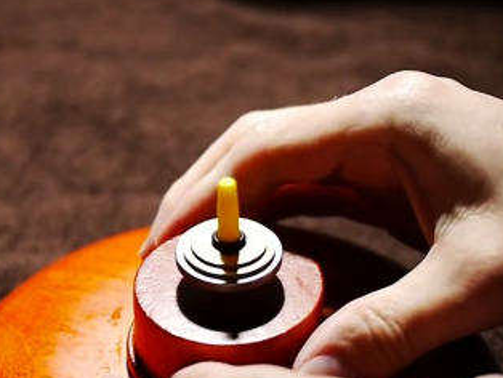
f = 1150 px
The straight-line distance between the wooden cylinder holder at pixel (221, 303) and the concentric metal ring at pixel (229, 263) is 1.3 cm.
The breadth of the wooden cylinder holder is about 6.0 cm.
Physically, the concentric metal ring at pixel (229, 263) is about 3.2 cm in length.
